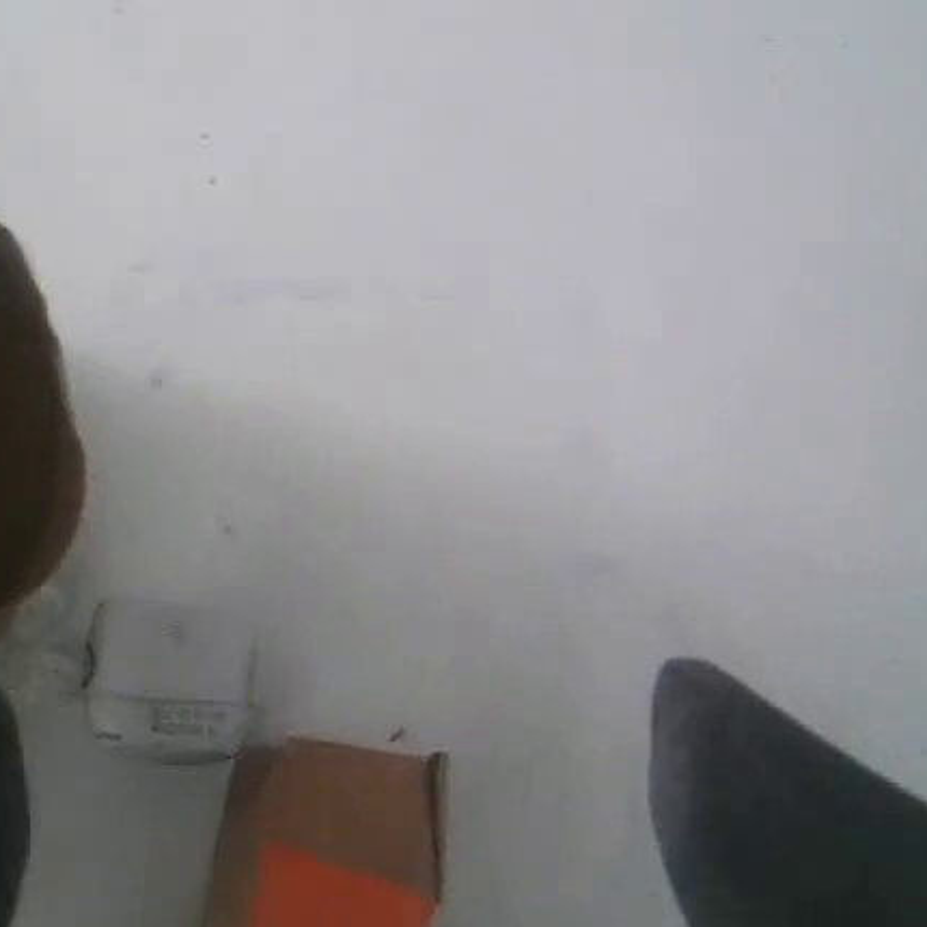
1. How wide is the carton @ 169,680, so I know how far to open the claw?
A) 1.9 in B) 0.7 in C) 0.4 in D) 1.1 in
A
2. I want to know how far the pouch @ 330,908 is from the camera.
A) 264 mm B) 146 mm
A
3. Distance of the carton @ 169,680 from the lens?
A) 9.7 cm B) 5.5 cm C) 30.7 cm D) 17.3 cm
C
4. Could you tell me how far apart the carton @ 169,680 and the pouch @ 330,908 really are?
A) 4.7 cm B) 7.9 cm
B
